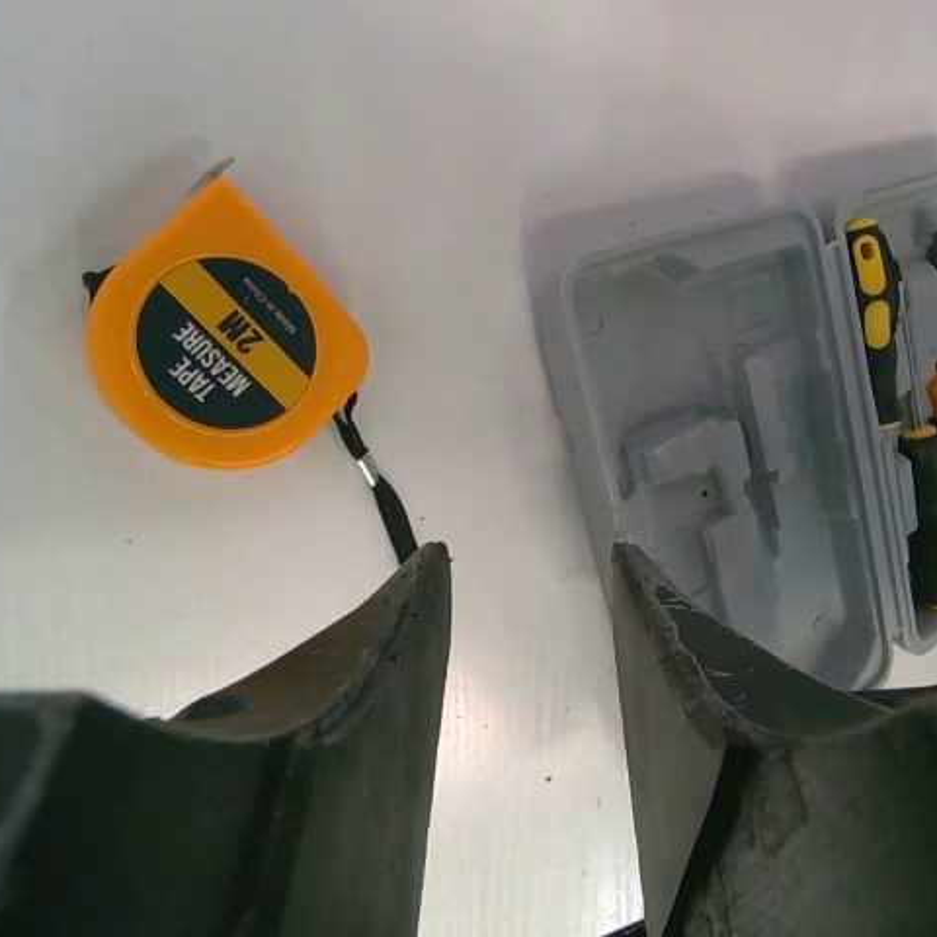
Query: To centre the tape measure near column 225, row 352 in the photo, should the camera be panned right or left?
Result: Left
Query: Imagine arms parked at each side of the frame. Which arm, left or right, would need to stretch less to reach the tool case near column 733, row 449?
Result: Right
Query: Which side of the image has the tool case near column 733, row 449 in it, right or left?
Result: Right
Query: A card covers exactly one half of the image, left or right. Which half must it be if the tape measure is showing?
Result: Right
